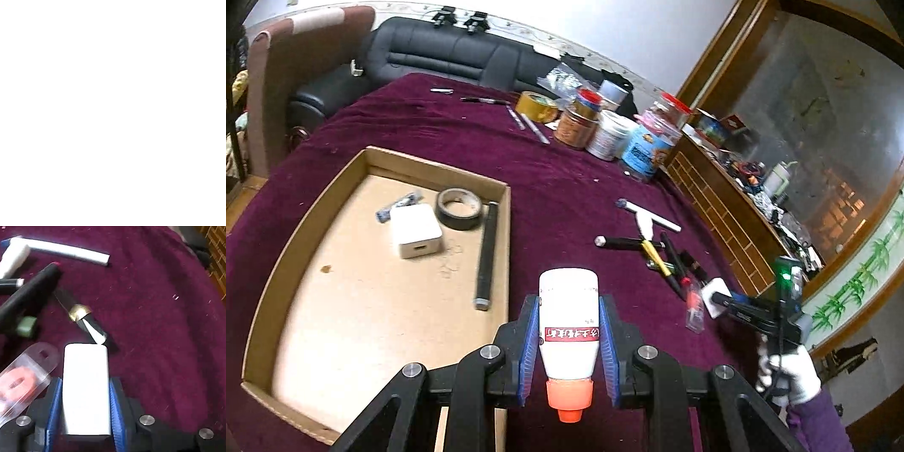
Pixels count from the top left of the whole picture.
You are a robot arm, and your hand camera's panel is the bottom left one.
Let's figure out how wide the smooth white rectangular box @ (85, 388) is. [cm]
2.8 centimetres

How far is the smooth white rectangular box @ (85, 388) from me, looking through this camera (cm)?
11.0 centimetres

